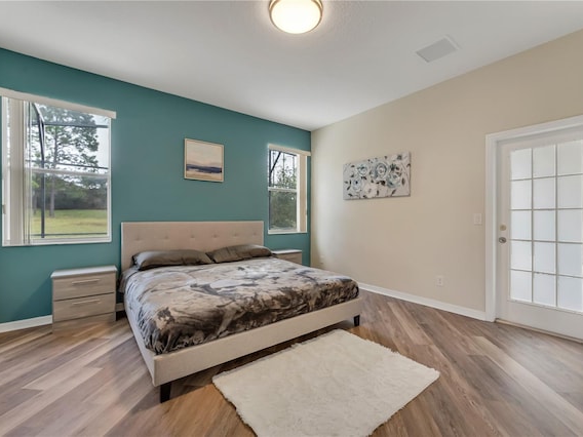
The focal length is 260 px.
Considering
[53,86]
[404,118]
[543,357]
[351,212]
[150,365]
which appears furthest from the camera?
[351,212]

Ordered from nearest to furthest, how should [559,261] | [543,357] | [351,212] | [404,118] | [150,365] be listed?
[150,365] < [543,357] < [559,261] < [404,118] < [351,212]

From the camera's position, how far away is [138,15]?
7.22ft

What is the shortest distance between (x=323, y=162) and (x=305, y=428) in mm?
4114

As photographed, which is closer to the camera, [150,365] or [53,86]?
[150,365]

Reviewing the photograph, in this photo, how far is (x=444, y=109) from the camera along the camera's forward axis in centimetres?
316

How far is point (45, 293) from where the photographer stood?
288cm

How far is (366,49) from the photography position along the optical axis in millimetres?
2538

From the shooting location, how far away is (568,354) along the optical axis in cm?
208

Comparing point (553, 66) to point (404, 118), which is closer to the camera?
point (553, 66)

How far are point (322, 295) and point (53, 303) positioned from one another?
8.48 ft

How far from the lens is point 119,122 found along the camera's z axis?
129 inches

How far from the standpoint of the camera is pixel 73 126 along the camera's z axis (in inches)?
122

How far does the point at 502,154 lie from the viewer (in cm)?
278

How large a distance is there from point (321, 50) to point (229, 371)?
292cm

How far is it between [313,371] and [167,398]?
956 millimetres

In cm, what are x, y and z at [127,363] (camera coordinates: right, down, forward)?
(-125, 112, 209)

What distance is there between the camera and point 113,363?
209cm

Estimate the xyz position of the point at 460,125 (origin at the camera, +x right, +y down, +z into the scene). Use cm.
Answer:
(201, -110, 303)

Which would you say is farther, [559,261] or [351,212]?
[351,212]

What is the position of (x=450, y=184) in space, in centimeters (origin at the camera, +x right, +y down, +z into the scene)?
(194, -42, 313)

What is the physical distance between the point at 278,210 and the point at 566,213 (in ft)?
12.2

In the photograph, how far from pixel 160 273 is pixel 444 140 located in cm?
359
